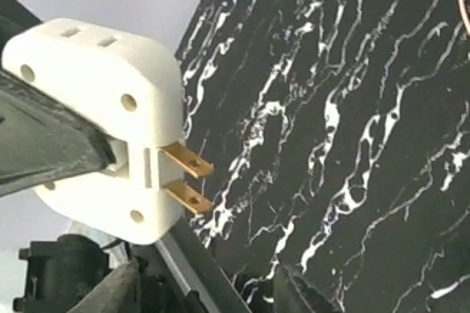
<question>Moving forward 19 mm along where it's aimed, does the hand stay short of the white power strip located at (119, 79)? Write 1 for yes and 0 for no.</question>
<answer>1</answer>
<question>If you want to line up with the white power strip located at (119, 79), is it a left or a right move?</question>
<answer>Left.</answer>
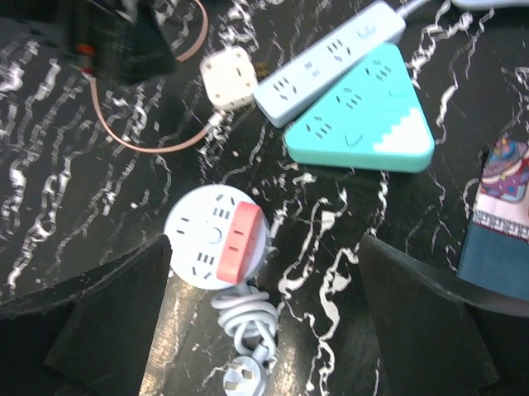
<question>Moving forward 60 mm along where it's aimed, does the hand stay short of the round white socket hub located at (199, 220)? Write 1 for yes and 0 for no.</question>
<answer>1</answer>
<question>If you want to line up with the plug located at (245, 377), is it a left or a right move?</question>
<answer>Left.</answer>
